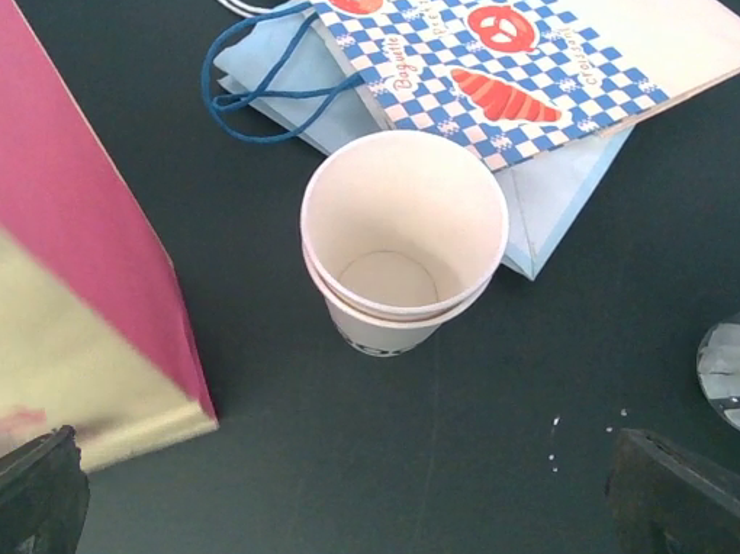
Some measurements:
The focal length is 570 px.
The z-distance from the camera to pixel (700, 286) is 37.7 cm.
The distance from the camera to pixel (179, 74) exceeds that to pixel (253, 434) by 9.2 cm.
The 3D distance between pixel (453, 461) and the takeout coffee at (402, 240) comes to 13.0 cm.
